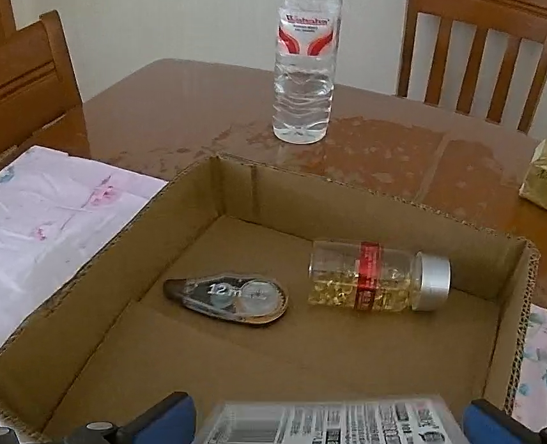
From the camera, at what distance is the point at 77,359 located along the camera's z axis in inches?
10.84

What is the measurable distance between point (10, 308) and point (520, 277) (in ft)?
1.238

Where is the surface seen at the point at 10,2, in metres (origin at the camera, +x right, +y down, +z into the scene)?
(-1.132, -0.968, 1.649)

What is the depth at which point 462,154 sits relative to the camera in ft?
1.630

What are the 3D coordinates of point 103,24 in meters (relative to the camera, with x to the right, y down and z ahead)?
(-0.631, -0.734, 1.562)

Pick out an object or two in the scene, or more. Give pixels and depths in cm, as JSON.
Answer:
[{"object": "brown bench", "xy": [194, 103], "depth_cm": 59.5}]

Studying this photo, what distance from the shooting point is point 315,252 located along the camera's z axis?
29.8 cm

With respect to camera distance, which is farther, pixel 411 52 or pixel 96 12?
pixel 96 12

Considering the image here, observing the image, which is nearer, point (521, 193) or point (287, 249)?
point (287, 249)

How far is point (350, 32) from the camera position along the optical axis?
3.964 ft

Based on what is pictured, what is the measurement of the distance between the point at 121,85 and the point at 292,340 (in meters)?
0.519

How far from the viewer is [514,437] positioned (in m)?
0.092

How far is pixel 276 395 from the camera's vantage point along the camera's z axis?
268mm

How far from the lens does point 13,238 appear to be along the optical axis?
404 millimetres

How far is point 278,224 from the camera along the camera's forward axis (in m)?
0.377

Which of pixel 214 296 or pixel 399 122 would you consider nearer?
pixel 214 296

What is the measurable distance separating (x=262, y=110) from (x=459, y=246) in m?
0.335

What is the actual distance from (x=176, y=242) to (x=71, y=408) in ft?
0.473
